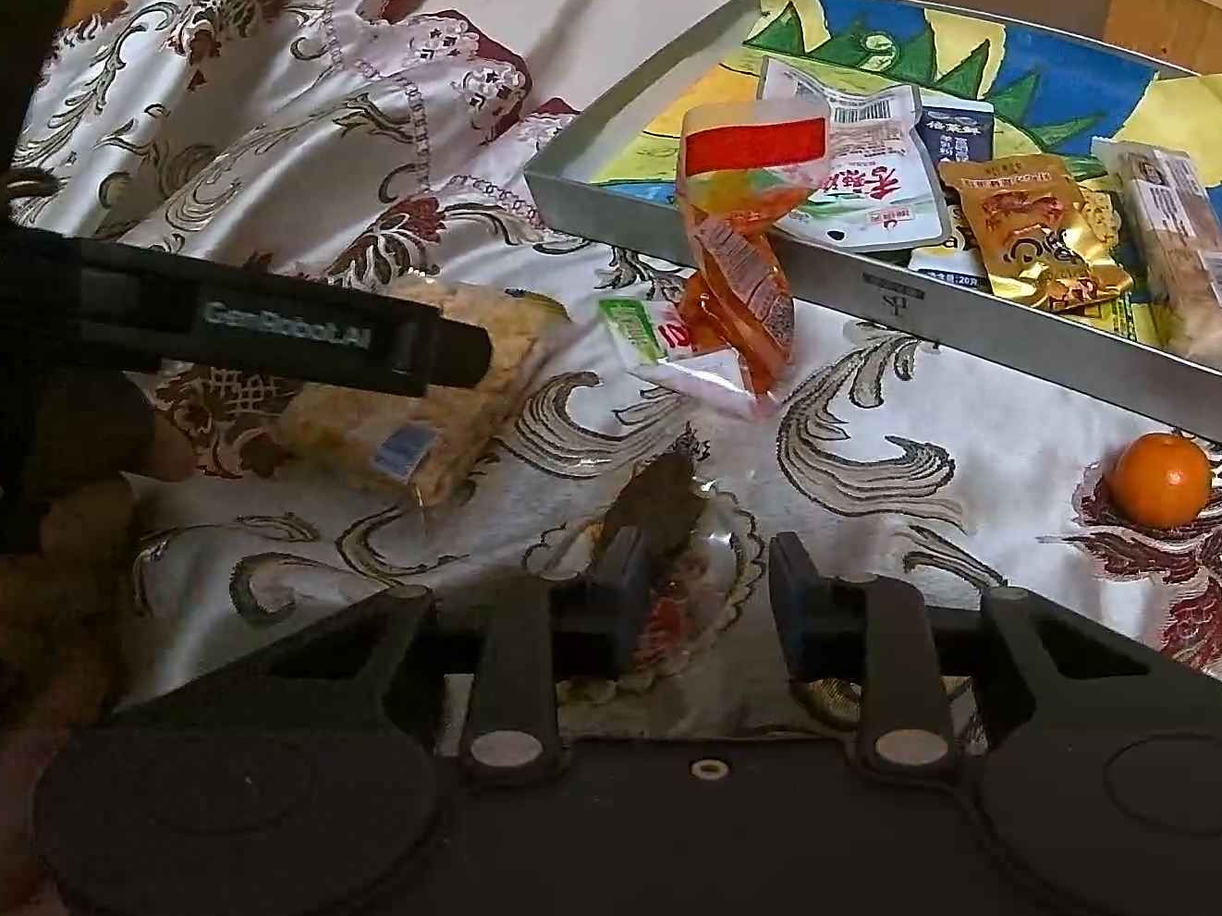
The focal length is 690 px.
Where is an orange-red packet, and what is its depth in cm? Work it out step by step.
Position in the image: (739, 262)
Edges: (734, 352), (759, 100)
Size in pixels = sqrt((759 - 734)^2 + (352 - 100)^2) = 253 px
Real size: about 8.6 cm
Distance from the camera = focal length * real size / size in pixels = 690 * 8.6 / 253 = 23.5 cm
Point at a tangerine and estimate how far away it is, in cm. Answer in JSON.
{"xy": [1160, 475], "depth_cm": 17.7}
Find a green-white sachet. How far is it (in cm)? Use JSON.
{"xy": [647, 337], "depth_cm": 26.0}
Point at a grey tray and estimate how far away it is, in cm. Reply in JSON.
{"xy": [980, 320], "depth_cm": 23.3}
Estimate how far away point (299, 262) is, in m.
0.301
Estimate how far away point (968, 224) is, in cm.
27.6
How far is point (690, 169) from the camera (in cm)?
19.6
